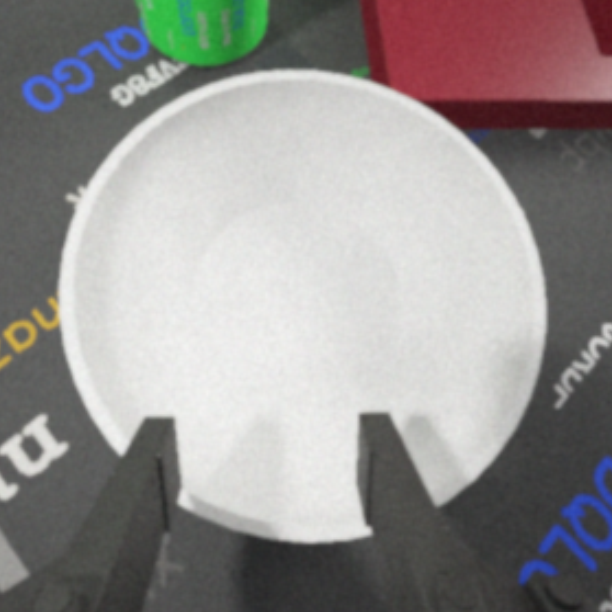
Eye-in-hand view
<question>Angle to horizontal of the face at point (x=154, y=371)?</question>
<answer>~47 deg</answer>
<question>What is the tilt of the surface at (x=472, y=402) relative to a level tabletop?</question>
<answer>~60 deg</answer>
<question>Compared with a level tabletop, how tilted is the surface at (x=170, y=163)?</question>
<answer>~58 deg</answer>
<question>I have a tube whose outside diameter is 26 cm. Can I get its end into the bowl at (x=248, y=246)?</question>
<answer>no</answer>
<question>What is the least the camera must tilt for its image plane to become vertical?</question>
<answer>~75 deg</answer>
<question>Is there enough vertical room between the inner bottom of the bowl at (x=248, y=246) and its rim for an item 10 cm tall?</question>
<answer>no</answer>
